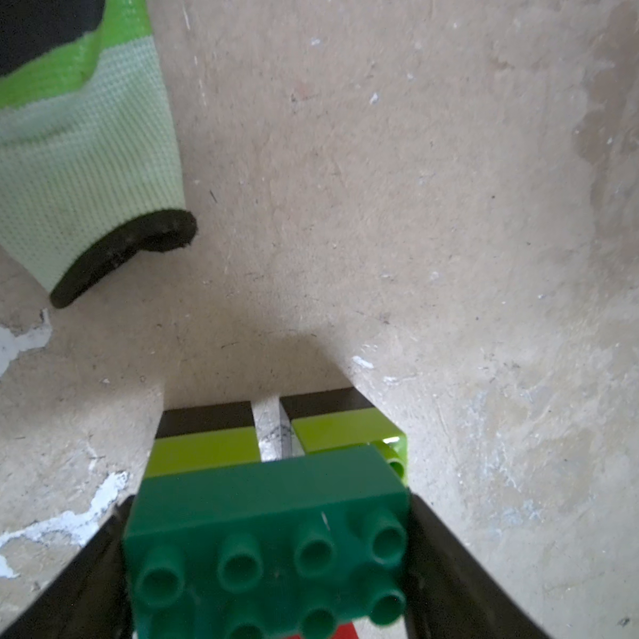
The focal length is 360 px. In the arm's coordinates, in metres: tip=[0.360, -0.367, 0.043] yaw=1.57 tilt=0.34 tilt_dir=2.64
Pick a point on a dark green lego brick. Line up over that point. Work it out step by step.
Dark green lego brick: pixel (265, 551)
Spot straight below the gripper: (276, 516)
Error right in the picture ≈ -0.005 m
Error up in the picture ≈ 0.005 m, after correcting for the viewing angle (in raw pixels, the point is below the landing spot)
Picture right, in the arm's axes = (cos(yaw), sin(yaw)) = (cos(1.57), sin(1.57)) = (0.001, 1.000)
Picture up, in the arm's axes = (-sin(yaw), cos(yaw)) = (-1.000, 0.001)
Move = error right × picture right + error up × picture up = -0.005 × (0.001, 1.000) + 0.005 × (-1.000, 0.001) = (-0.005, -0.005) m
New position = tip + move = (0.360, -0.367) + (-0.005, -0.005) = (0.355, -0.372) m
Length of the move = √((-0.005)² + (-0.005)²) = 0.007 m
Lined up before moving (within 0.02 m)? 0.007 < 0.02, so yes
